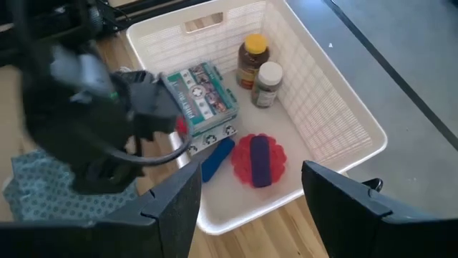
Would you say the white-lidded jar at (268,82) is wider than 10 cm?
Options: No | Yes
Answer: No
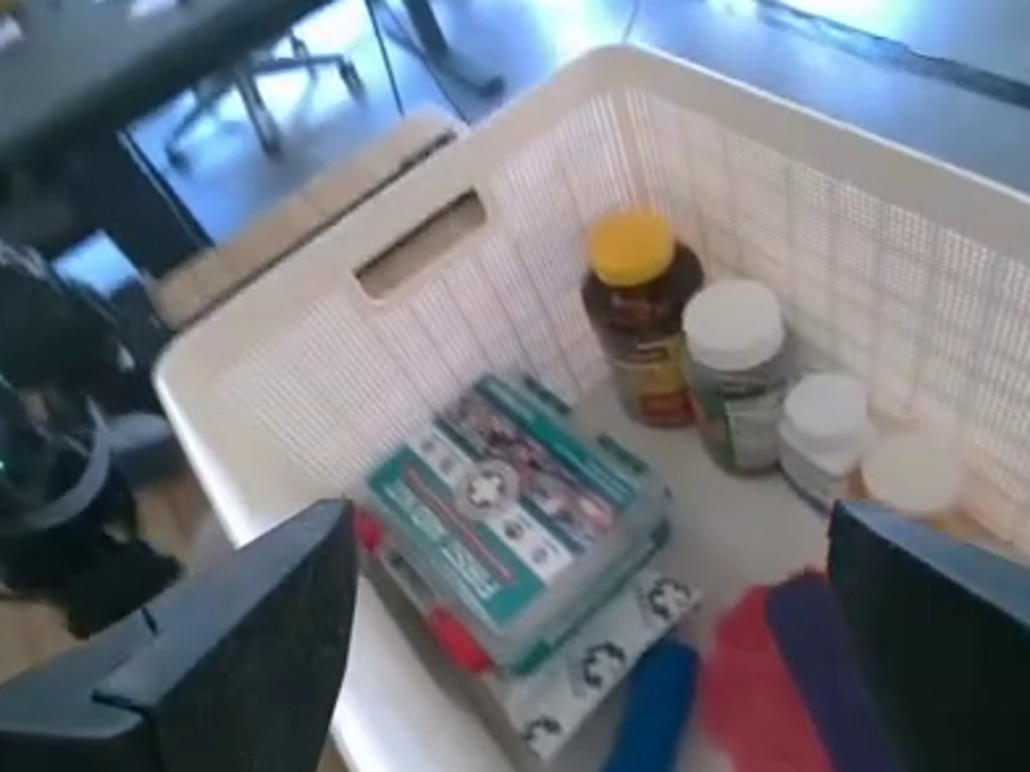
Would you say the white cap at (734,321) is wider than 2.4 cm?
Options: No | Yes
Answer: Yes
